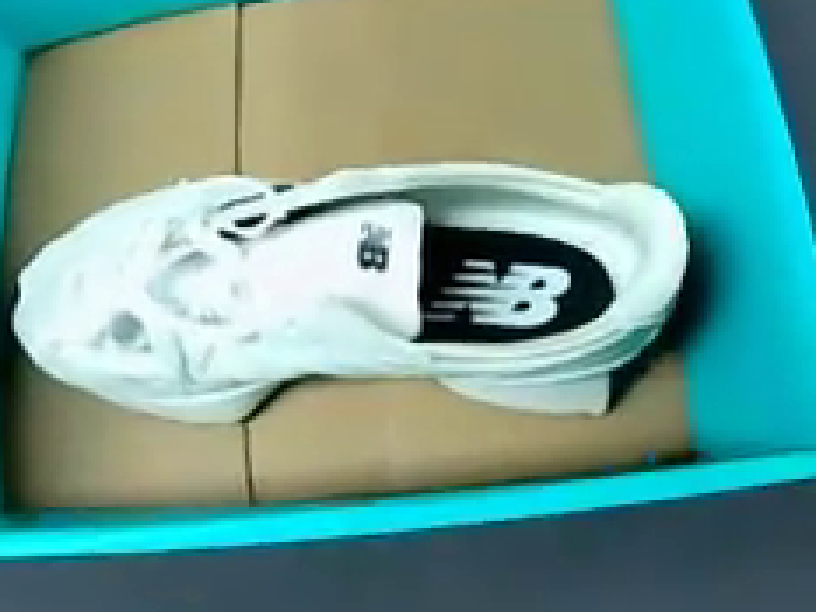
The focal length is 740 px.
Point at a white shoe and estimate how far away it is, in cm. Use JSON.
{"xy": [362, 302], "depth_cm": 24.5}
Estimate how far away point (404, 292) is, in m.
0.243
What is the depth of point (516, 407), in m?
0.330
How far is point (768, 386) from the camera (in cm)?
25.0
